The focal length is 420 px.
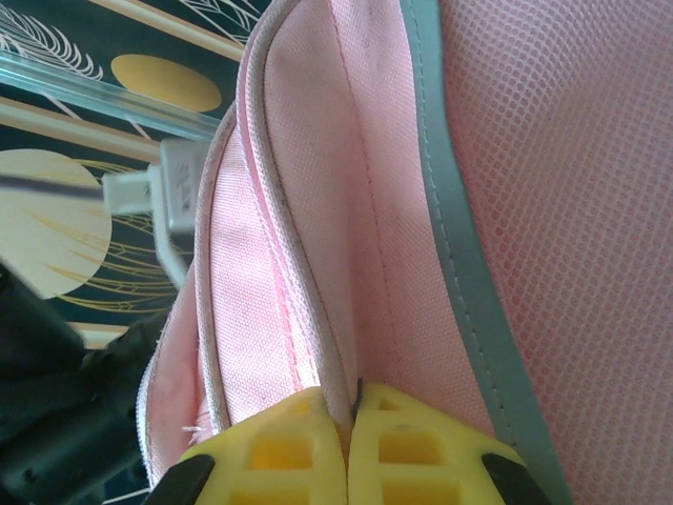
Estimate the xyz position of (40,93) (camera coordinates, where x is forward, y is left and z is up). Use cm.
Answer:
(69.1, 49.7, 27.5)

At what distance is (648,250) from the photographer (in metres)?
0.091

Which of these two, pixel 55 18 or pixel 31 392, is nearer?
pixel 31 392

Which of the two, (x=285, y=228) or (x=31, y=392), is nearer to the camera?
(x=285, y=228)

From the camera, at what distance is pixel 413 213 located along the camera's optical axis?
107 millimetres

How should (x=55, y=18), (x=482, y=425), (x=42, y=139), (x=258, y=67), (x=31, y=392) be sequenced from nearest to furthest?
(x=482, y=425)
(x=258, y=67)
(x=31, y=392)
(x=55, y=18)
(x=42, y=139)

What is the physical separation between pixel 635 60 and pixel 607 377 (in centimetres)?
7.5

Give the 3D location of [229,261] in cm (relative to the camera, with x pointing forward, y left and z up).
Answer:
(12.6, 3.2, -0.1)

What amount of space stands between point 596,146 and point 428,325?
58 mm

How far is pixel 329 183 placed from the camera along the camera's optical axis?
0.108m

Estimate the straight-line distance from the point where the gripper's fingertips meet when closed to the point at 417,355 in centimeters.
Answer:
2.2

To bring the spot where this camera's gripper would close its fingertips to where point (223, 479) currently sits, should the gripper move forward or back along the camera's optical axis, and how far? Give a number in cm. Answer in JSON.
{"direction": "back", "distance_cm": 3.6}

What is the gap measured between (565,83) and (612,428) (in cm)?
7.9

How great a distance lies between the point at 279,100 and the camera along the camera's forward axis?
10.7cm

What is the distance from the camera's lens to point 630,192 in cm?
9.4

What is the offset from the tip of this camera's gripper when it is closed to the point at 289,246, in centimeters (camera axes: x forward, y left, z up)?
(0.3, 1.3, 3.7)

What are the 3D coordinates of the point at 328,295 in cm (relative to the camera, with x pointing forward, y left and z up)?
(9.6, 0.2, -0.9)

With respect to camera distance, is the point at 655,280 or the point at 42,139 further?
the point at 42,139

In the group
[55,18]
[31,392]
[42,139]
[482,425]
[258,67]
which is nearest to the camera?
[482,425]

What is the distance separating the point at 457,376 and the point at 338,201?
52mm

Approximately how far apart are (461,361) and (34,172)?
81.5cm

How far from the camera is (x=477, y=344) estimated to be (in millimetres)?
90

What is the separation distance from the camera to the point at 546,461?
79mm

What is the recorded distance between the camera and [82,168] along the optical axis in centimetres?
72.3

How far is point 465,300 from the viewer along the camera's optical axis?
3.71 inches

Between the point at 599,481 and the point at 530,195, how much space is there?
0.205ft

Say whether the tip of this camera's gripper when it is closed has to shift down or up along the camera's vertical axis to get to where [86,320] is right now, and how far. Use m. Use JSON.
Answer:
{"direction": "down", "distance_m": 0.075}
